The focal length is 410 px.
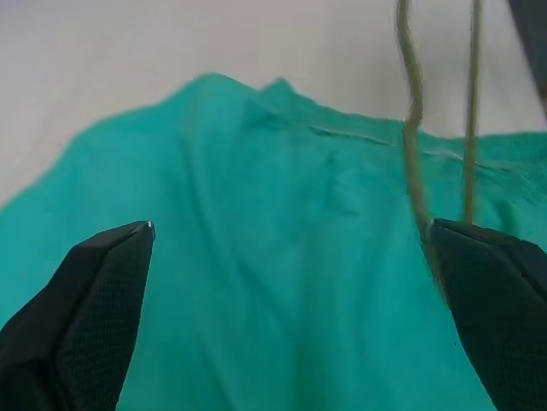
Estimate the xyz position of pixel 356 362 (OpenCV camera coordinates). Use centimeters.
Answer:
(3.8, 7.1, 18.6)

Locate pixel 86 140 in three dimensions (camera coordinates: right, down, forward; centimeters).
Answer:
(-12.2, -4.2, 25.8)

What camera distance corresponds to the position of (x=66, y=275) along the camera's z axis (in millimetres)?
69

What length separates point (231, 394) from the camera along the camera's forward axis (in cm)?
17.1

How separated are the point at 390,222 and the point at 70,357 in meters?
0.194

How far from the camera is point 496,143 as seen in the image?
285mm

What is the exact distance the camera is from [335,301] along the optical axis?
0.198 m

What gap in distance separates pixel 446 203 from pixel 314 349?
0.123 m

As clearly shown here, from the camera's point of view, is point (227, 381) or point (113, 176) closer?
point (227, 381)

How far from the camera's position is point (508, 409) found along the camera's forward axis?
7.4cm

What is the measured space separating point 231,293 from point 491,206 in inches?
6.44

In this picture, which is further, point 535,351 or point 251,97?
point 251,97

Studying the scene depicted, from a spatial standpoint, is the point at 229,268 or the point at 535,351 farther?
the point at 229,268

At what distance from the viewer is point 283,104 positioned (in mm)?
291

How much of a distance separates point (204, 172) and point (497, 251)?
17.4 cm

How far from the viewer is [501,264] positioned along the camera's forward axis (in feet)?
0.247

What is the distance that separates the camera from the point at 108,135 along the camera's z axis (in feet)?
0.849
